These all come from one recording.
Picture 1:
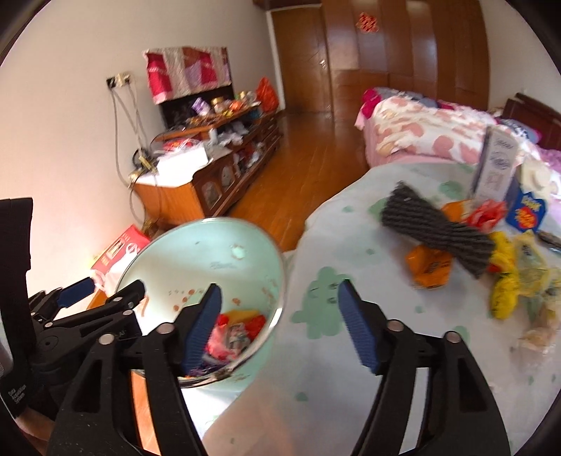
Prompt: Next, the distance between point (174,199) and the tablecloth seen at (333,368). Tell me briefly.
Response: Roughly 1.136 metres in a straight line.

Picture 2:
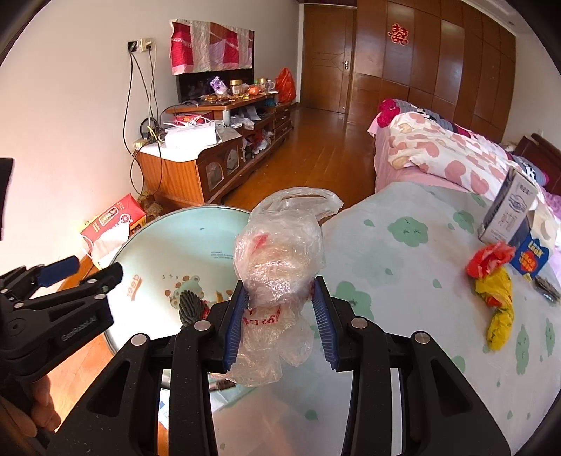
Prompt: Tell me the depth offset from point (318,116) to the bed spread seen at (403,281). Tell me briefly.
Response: Approximately -2.839 metres.

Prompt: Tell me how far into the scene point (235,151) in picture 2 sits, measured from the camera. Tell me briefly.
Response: Roughly 1.225 metres from the viewpoint.

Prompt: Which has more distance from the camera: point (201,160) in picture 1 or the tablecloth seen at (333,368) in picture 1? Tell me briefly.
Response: Point (201,160) in picture 1 is deeper.

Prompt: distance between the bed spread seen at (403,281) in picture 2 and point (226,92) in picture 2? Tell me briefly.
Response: About 1.411 metres, straight-line.

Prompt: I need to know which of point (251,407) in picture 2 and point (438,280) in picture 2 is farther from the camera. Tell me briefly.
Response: Looks like point (438,280) in picture 2.

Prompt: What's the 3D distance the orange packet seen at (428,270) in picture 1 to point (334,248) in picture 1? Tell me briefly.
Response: It's about 0.096 metres.

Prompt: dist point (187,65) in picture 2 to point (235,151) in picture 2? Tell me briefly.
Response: They're about 0.624 metres apart.

